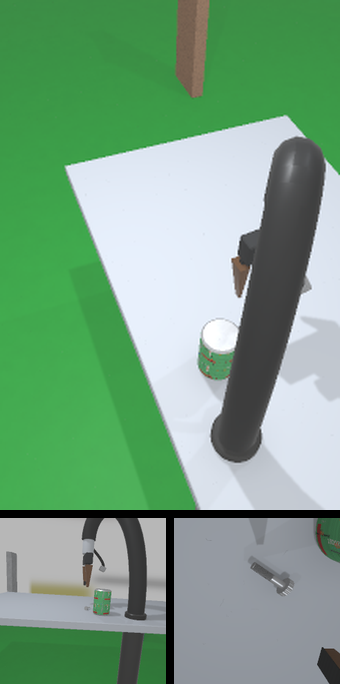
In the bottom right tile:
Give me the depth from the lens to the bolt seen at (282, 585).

Roughly 20.1 centimetres.

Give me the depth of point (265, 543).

Roughly 19.2 centimetres.

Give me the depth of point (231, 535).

Roughly 18.1 centimetres.

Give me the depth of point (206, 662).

Roughly 24.6 centimetres.

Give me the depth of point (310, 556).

Roughly 20.7 centimetres.

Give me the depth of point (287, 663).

Roughly 27.0 centimetres.

